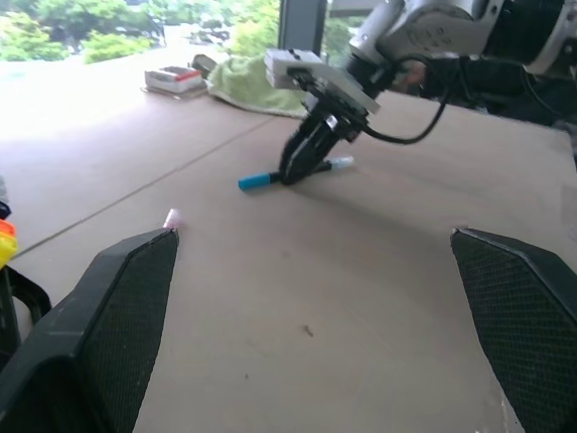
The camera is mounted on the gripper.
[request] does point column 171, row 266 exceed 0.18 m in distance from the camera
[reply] no
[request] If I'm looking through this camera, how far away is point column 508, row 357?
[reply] 0.077 m
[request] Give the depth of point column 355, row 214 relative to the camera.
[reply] 0.344 m
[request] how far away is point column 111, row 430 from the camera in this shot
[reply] 0.063 m
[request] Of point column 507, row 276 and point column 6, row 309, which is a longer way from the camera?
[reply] point column 6, row 309
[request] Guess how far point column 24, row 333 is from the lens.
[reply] 0.210 m
